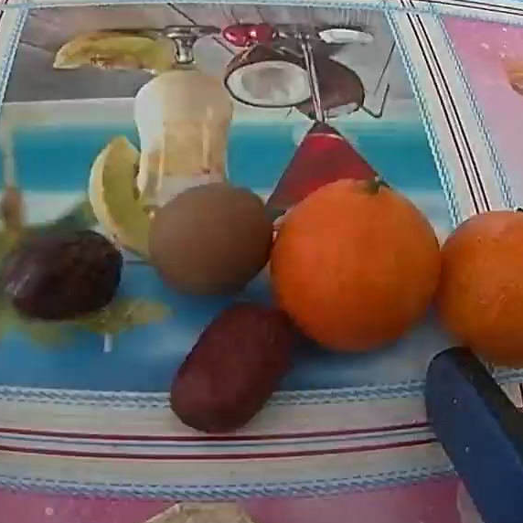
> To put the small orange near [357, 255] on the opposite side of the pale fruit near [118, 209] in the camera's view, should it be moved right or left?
left
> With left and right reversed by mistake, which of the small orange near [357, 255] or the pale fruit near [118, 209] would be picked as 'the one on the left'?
the small orange
